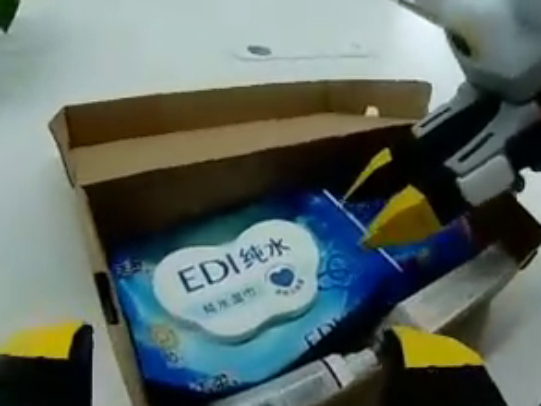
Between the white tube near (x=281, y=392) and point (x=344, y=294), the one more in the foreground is the white tube near (x=281, y=392).
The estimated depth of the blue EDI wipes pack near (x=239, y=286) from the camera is 23.6 centimetres.
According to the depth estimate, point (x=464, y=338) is 27.5 centimetres from the camera.
